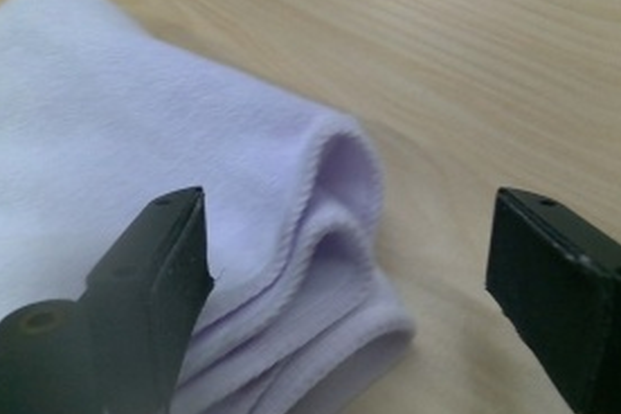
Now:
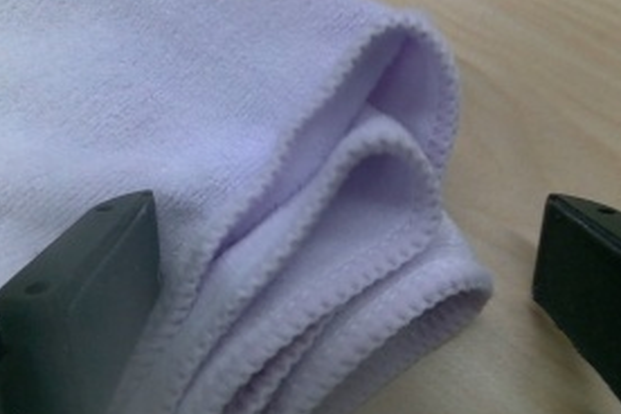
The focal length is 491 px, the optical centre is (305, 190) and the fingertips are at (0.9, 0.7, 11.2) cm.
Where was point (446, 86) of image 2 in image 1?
[372, 174]
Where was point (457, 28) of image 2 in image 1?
[393, 105]
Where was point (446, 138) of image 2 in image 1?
[374, 212]
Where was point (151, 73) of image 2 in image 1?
[140, 171]
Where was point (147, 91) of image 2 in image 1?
[137, 186]
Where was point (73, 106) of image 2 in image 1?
[80, 201]
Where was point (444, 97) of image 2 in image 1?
[371, 182]
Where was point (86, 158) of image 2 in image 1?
[91, 241]
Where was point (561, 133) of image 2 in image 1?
[477, 192]
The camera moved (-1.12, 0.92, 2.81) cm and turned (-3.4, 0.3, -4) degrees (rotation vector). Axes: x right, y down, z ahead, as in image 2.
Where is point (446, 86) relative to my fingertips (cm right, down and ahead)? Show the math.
Same point in image 1: (372, 174)
Lens distortion: small
Without the rotation = (372, 174) rotated by (3.4, -0.3, 4) degrees = (372, 149)
Disparity in x = 372 - 446 = -74 px
Pixels from centre = 372 - 305 = 67 px
Depth = (focal length * move right - pixels from centre * move ahead) / disparity = (491 * (-1.12) - 67 * 2.81) / (-74) = (-549.92 - 188.27) / (-74) = -738.19 / (-74) = 10.0 cm
Right of the camera = (x - centre x) * depth / focal length = (446 - 305) * 10.0 / 491 = 2.9 cm
Down from the camera = (y - centre y) * depth / focal length = (86 - 190) * 10.0 / 491 = -2.1 cm
Offset = (right, down, depth) - fingertips = (2.9, -2.1, 10.0) - (0.9, 0.7, 11.2) = (2.0, -2.8, -1.2) cm
Is that point where the fingertips would close? no
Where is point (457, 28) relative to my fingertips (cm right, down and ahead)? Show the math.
Same point in image 1: (393, 105)
Lens distortion: small
Without the rotation = (393, 105) rotated by (3.4, -0.3, 4) degrees = (398, 81)
Disparity in x = 398 - 457 = -59 px
Pixels from centre = 398 - 305 = 93 px
Depth = (focal length * move right - pixels from centre * move ahead) / disparity = (491 * (-1.12) - 93 * 2.81) / (-59) = (-549.92 - 261.33) / (-59) = -811.25 / (-59) = 13.8 cm
Right of the camera = (x - centre x) * depth / focal length = (457 - 305) * 13.8 / 491 = 4.3 cm
Down from the camera = (y - centre y) * depth / focal length = (28 - 190) * 13.8 / 491 = -4.6 cm
Offset = (right, down, depth) - fingertips = (4.3, -4.6, 13.8) - (0.9, 0.7, 11.2) = (3.4, -5.3, 2.6) cm
Is that point where the fingertips would close? no
